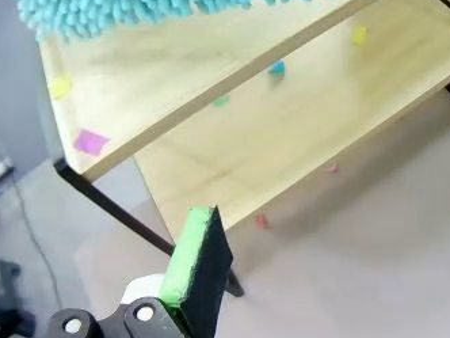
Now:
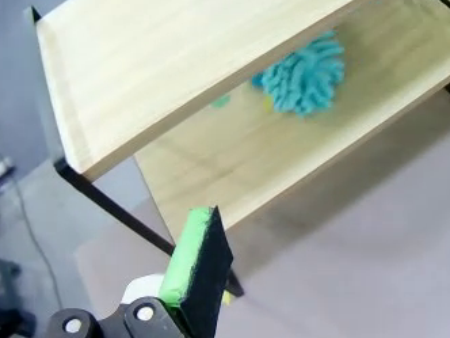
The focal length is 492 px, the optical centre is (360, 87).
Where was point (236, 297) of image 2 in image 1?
[236, 298]
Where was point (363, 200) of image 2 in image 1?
[364, 200]
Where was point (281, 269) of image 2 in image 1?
[281, 269]
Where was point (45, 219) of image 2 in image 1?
[45, 219]
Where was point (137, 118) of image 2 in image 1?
[138, 118]
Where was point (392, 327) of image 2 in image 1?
[392, 327]
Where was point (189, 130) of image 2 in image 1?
[189, 130]
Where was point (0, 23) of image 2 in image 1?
[0, 23]
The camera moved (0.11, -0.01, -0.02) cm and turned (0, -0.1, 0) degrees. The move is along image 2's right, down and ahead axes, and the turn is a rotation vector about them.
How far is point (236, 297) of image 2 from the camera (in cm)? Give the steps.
Same point in image 1: (236, 298)
Lens distortion: too large to triangulate
Depth ≈ 56.5 cm
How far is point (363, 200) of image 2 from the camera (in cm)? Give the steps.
Same point in image 1: (364, 200)
Lens distortion: small
Corrected for the turn = (364, 200) rotated by (0, 0.1, 0) degrees = (365, 200)
Shift in x = 365 - 363 = 2 px, too small to triangulate
Depth ≈ 62.2 cm
